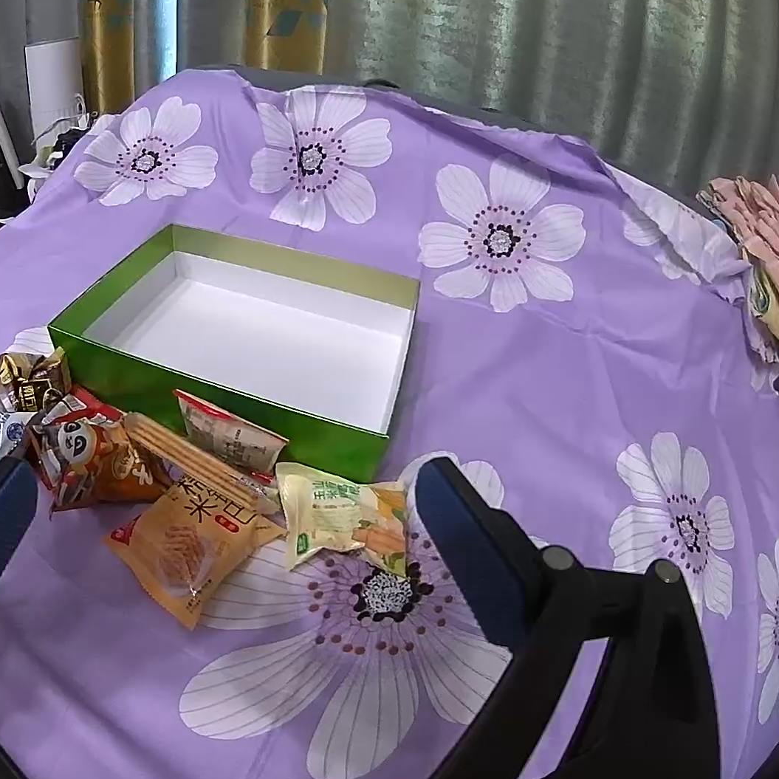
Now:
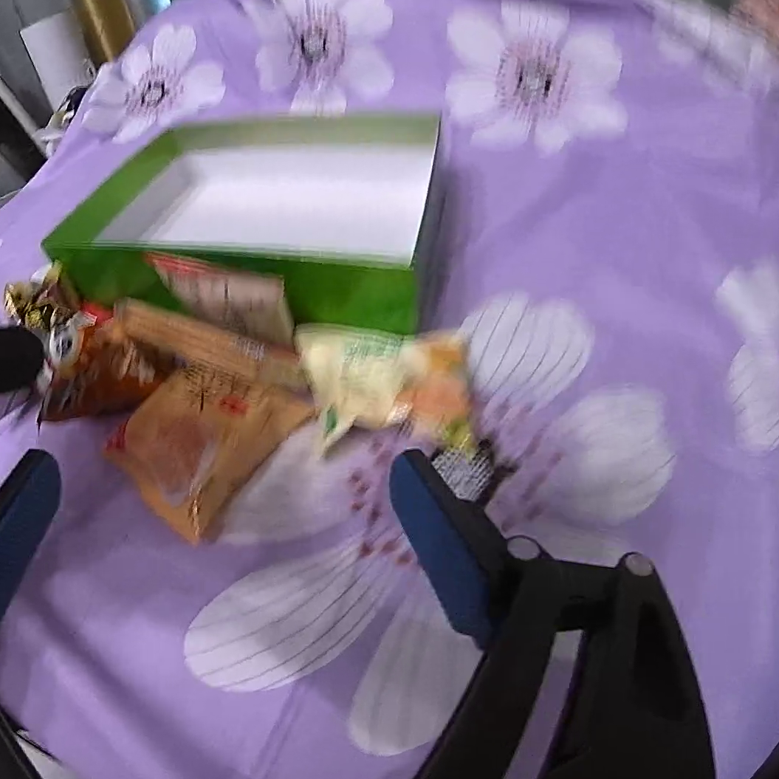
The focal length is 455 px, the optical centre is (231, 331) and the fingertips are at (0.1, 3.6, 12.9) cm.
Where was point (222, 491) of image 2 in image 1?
[212, 589]
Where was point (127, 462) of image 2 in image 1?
[130, 555]
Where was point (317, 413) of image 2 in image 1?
[287, 534]
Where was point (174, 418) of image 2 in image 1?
[175, 525]
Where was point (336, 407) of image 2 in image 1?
[308, 535]
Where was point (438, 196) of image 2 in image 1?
[406, 354]
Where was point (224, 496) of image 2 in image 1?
[212, 592]
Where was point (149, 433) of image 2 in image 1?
[152, 535]
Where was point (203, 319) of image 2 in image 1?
[207, 447]
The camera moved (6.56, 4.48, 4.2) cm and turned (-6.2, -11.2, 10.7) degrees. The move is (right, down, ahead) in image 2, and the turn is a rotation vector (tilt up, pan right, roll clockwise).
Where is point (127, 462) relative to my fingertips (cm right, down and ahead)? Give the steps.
In image 1: (130, 555)
Lens distortion: large, but it mostly cancels out here
Without the rotation = (130, 555) rotated by (6.2, 11.2, -10.7) degrees = (259, 500)
Shift in x = 259 - 127 = 132 px
Pixels from centre = 259 - 231 = 28 px
Depth = (focal length * move right - pixels from centre * move ahead) / shift = (455 * 6.56 - 28 * 4.2) / 132 = (2984.8 - 117.6) / 132 = 2867.2 / 132 = 21.7 cm
Right of the camera ~ -5.2 cm
Down from the camera ~ 6.6 cm
From the fingertips = (right, down, depth) - fingertips = (-5.2, 6.6, 21.7) - (0.1, 3.6, 12.9) = (-5.3, 3.0, 8.8) cm
If I closed now, would that point be between the fingertips? no
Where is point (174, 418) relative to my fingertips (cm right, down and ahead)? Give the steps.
In image 1: (175, 525)
Lens distortion: small
Without the rotation = (175, 525) rotated by (6.2, 11.2, -10.7) degrees = (295, 468)
Shift in x = 295 - 174 = 121 px
Pixels from centre = 295 - 231 = 64 px
Depth = (focal length * move right - pixels from centre * move ahead) / shift = (455 * 6.56 - 64 * 4.2) / 121 = (2984.8 - 268.8) / 121 = 2716 / 121 = 22.4 cm
Right of the camera = (x - centre x) * depth / focal length = (174 - 231) * 22.4 / 455 = -2.8 cm
Down from the camera = (y - centre y) * depth / focal length = (418 - 331) * 22.4 / 455 = 4.3 cm
From the fingertips = (right, down, depth) - fingertips = (-2.8, 4.3, 22.4) - (0.1, 3.6, 12.9) = (-2.9, 0.7, 9.5) cm
If I closed now, would that point be between the fingertips? no
